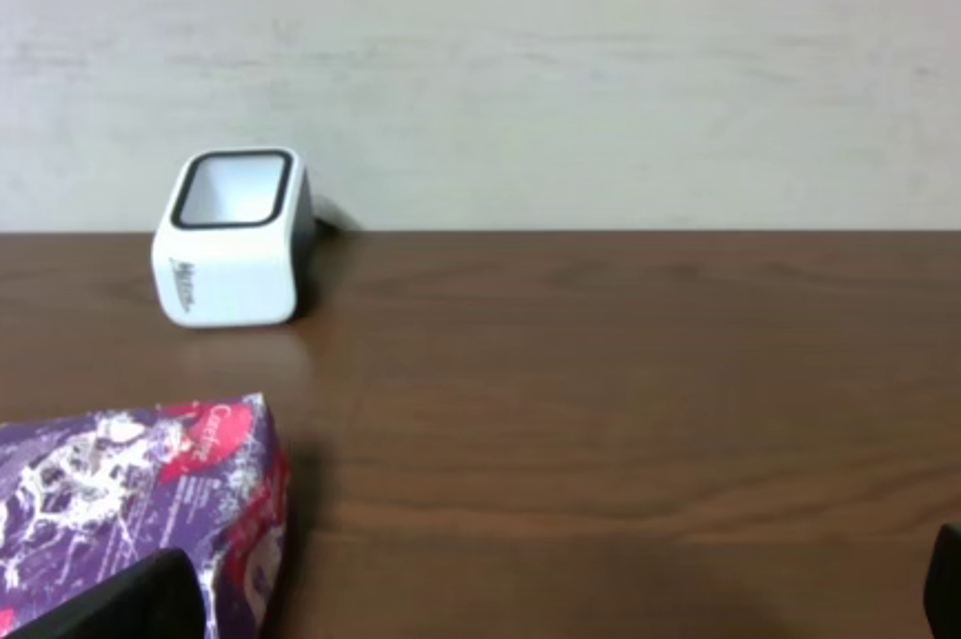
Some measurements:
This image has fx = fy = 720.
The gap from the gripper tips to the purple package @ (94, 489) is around 24.5 cm.
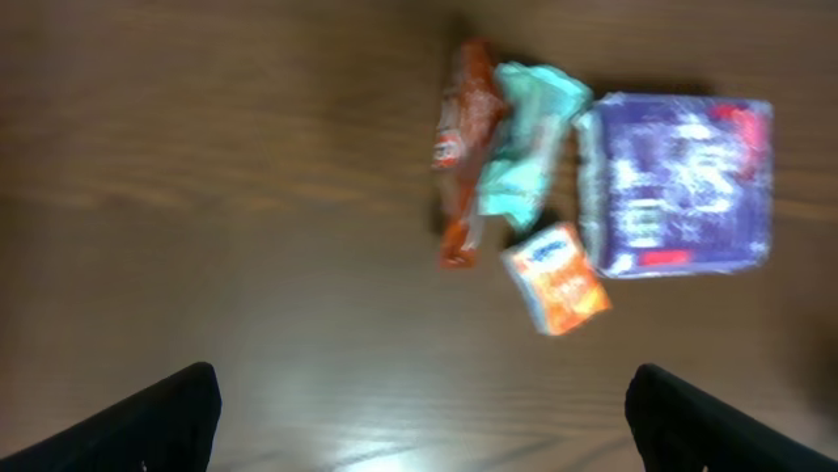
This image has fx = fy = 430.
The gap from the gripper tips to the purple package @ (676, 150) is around 27.9 cm.
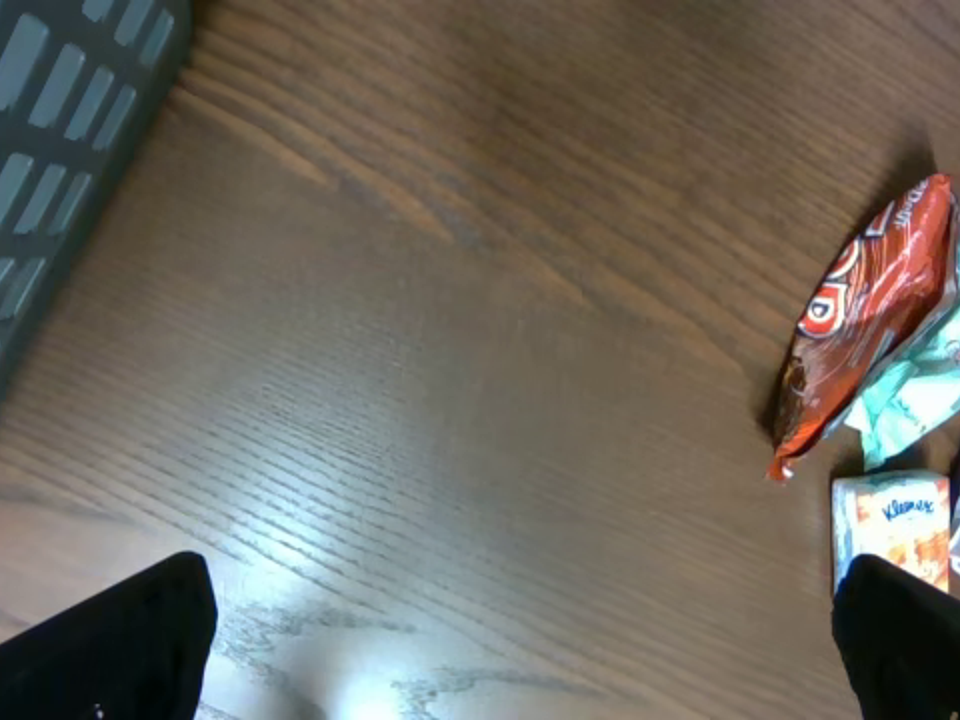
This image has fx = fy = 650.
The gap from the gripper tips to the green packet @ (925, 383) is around 28.1 cm.
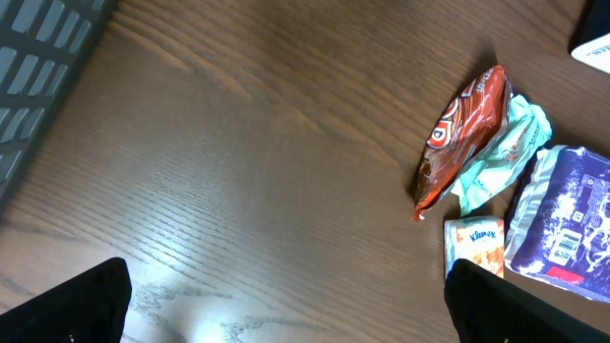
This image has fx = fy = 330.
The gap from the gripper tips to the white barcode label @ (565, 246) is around 33.5 cm.
